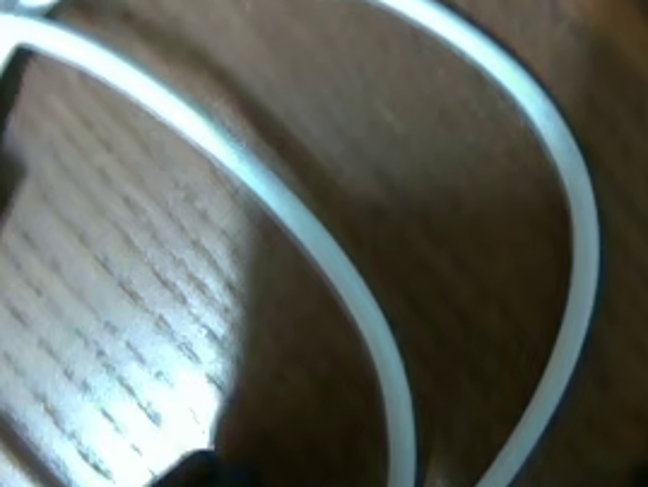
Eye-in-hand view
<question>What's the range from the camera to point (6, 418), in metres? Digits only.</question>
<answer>0.105</answer>
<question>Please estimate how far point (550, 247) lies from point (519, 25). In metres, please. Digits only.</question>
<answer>0.027</answer>
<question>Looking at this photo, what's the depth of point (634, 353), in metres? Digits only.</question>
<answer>0.093</answer>
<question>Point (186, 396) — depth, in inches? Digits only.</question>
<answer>4.0</answer>
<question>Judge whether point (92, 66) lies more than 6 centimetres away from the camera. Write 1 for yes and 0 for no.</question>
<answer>1</answer>
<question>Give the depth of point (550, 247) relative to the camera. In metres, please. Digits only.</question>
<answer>0.093</answer>
